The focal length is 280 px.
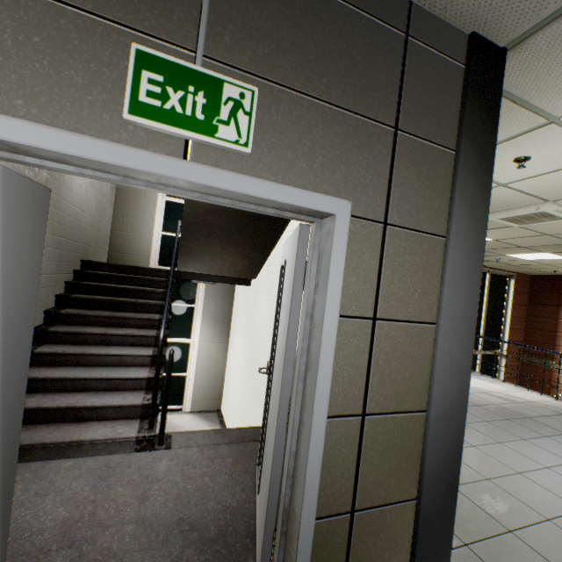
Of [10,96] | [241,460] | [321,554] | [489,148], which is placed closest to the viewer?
[10,96]

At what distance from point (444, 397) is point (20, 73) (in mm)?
2362

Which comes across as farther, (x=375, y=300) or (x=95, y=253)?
(x=95, y=253)

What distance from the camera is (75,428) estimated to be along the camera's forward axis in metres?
2.62

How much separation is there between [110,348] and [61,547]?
81.8 inches

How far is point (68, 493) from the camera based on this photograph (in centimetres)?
210

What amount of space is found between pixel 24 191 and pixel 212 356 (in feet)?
21.3

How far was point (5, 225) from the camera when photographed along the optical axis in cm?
120

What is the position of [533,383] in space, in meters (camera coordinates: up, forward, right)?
(-4.07, 11.19, 10.05)

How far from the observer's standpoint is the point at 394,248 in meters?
1.49

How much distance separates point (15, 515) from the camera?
73.6 inches

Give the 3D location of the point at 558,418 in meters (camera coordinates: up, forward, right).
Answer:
(-2.35, 4.80, 4.74)

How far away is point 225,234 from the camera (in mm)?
4336

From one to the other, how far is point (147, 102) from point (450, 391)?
6.73 feet

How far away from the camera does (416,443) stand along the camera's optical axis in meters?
1.59

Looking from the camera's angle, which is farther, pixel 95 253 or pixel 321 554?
pixel 95 253

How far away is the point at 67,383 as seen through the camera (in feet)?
9.66

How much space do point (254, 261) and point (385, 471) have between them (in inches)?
156

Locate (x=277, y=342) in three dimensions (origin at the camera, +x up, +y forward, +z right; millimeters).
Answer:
(-451, 2045, -29)

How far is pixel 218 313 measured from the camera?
731 centimetres

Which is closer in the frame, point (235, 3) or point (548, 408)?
point (235, 3)

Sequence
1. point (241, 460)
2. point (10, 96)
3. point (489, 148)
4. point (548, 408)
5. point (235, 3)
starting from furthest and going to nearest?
point (548, 408) → point (241, 460) → point (489, 148) → point (235, 3) → point (10, 96)

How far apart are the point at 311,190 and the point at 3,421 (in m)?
1.80
